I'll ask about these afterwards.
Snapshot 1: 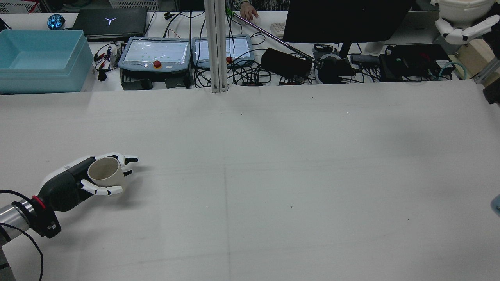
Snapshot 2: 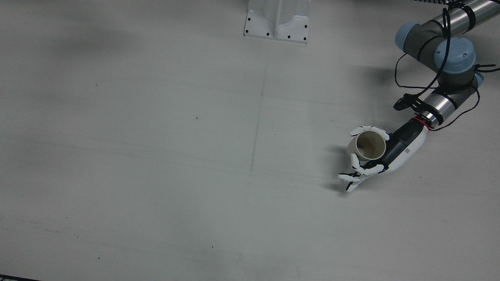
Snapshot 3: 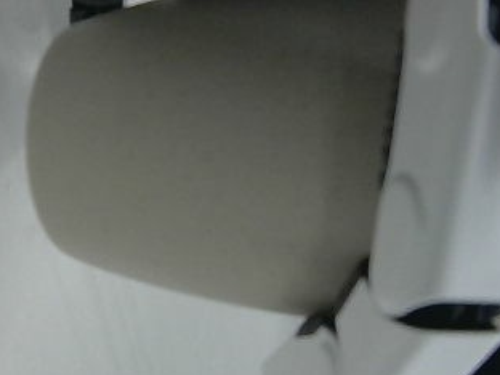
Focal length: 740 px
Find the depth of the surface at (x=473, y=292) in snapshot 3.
~0.084 m

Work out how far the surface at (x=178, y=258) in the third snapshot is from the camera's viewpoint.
~0.126 m

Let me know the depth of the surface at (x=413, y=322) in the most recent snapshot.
~0.090 m

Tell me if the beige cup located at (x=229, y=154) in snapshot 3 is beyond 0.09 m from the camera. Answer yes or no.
Yes

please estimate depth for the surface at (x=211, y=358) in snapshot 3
~0.482 m

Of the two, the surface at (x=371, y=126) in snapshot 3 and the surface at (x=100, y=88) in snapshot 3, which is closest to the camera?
The surface at (x=371, y=126) in snapshot 3

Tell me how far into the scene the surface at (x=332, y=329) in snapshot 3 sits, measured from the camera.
~0.105 m

